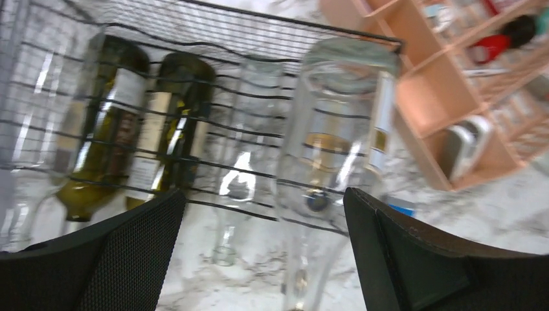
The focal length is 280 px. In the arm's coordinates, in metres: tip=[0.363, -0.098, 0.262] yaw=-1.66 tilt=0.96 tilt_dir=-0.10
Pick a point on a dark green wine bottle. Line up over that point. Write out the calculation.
Dark green wine bottle: pixel (172, 137)
Spot straight below the gripper: (268, 187)
Gap right in the picture ≈ -0.109 m
Gap up in the picture ≈ 0.058 m
Picture right, in the arm's axes = (cos(yaw), sin(yaw)) = (cos(-1.66), sin(-1.66)) = (-0.089, -0.996)
Picture up, in the arm's axes = (-sin(yaw), cos(yaw)) = (0.996, -0.089)
Move = gap right × picture right + gap up × picture up = -0.109 × (-0.089, -0.996) + 0.058 × (0.996, -0.089) = (0.067, 0.103) m
Target = tip + move = (0.363, -0.098) + (0.067, 0.103) = (0.430, 0.005) m
Distance to move = √(0.067² + 0.103²) = 0.123 m
Already lined up (within 0.02 m)? 0.123 ≥ 0.02, so no
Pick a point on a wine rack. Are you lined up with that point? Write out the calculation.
Wine rack: pixel (48, 27)
Spot straight below the gripper: (268, 187)
Gap right in the picture ≈ -0.239 m
Gap up in the picture ≈ 0.176 m
Picture right, in the arm's axes = (cos(yaw), sin(yaw)) = (cos(-1.66), sin(-1.66)) = (-0.089, -0.996)
Picture up, in the arm's axes = (-sin(yaw), cos(yaw)) = (0.996, -0.089)
Move = gap right × picture right + gap up × picture up = -0.239 × (-0.089, -0.996) + 0.176 × (0.996, -0.089) = (0.197, 0.222) m
Target = tip + move = (0.363, -0.098) + (0.197, 0.222) = (0.560, 0.124) m
Distance to move = √(0.197² + 0.222²) = 0.297 m
Lined up (within 0.02 m)? 0.297 ≥ 0.02, so no
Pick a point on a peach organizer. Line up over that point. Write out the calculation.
Peach organizer: pixel (441, 96)
Spot straight below the gripper: (268, 187)
Gap right in the picture ≈ 0.230 m
Gap up in the picture ≈ 0.118 m
Picture right, in the arm's axes = (cos(yaw), sin(yaw)) = (cos(-1.66), sin(-1.66)) = (-0.089, -0.996)
Picture up, in the arm's axes = (-sin(yaw), cos(yaw)) = (0.996, -0.089)
Move = gap right × picture right + gap up × picture up = 0.230 × (-0.089, -0.996) + 0.118 × (0.996, -0.089) = (0.097, -0.240) m
Target = tip + move = (0.363, -0.098) + (0.097, -0.240) = (0.460, -0.338) m
Distance to move = √(0.097² + (-0.240)²) = 0.259 m
Already lined up (within 0.02 m)? 0.259 ≥ 0.02, so no
